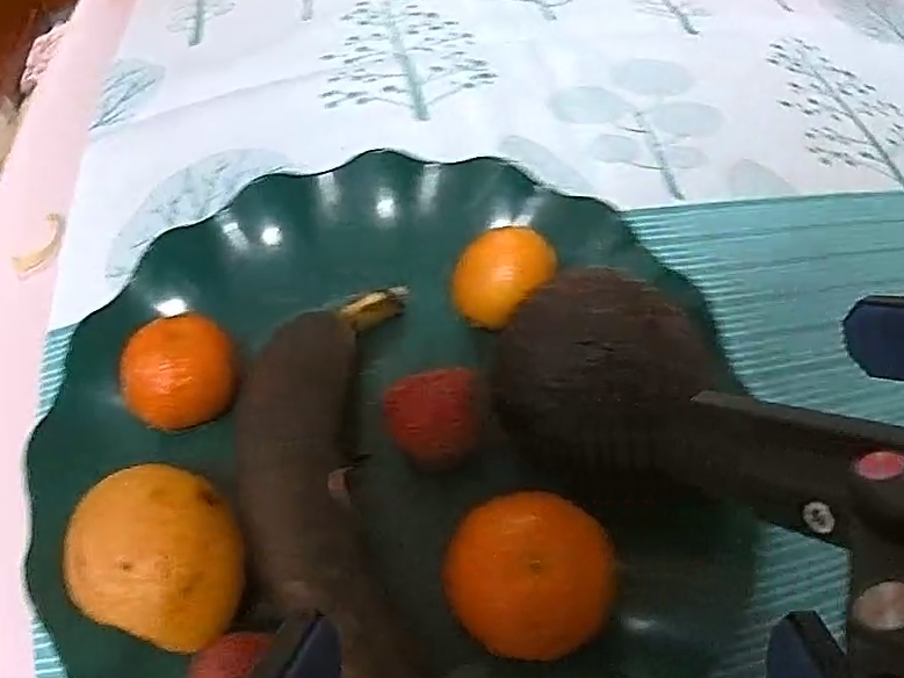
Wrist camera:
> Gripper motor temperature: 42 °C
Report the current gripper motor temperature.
The gripper motor temperature is 42 °C.
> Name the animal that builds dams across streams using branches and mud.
The beaver
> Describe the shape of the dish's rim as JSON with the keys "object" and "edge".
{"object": "dish", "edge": "scalloped"}
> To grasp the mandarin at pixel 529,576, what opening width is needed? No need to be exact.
The mandarin at pixel 529,576: about 5 cm.
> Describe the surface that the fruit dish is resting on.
The dish rests on a white and teal covering with tree designs and striped areas.
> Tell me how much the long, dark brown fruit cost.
I can't tell what it cost from a photo.
